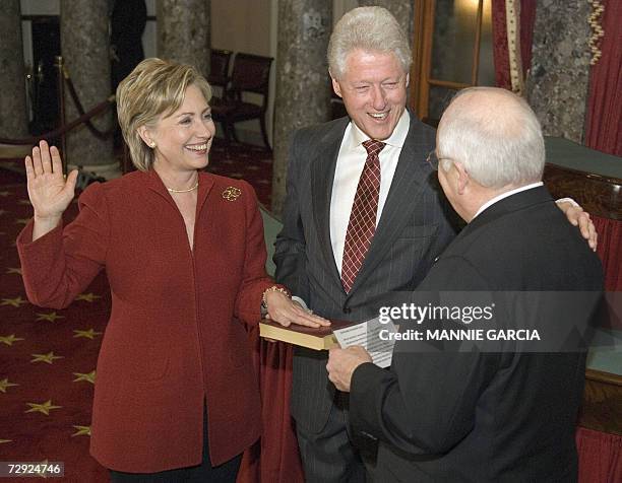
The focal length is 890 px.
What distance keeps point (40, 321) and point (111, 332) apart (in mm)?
3442

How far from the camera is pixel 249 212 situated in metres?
2.56

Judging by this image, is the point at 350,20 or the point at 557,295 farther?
the point at 350,20

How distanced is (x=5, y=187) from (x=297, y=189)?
7.05m

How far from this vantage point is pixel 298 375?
2.67 meters

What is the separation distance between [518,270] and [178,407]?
1082mm

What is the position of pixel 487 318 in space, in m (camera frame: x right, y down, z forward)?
(0.34, 0.15, 1.72)

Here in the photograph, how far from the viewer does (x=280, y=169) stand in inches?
259

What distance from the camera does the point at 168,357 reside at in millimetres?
2381

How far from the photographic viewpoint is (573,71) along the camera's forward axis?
5305 millimetres

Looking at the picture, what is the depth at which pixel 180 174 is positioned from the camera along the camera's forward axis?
2.48 meters

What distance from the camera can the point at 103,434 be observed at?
2.40 meters

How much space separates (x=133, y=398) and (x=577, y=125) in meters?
3.85

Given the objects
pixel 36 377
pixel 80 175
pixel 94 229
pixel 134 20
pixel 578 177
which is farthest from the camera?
pixel 134 20

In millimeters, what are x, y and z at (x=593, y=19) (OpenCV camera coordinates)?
(1632, -1285, 5160)

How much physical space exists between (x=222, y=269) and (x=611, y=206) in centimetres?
187

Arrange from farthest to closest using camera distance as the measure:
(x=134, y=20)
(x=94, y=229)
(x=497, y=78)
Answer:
1. (x=134, y=20)
2. (x=497, y=78)
3. (x=94, y=229)

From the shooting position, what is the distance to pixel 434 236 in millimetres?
2467

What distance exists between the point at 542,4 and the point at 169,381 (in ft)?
12.6

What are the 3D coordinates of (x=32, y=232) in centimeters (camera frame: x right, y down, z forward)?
(-70, -2, 222)

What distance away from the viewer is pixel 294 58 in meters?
6.27

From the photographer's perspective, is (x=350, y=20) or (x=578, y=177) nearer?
(x=350, y=20)

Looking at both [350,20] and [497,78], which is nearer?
[350,20]
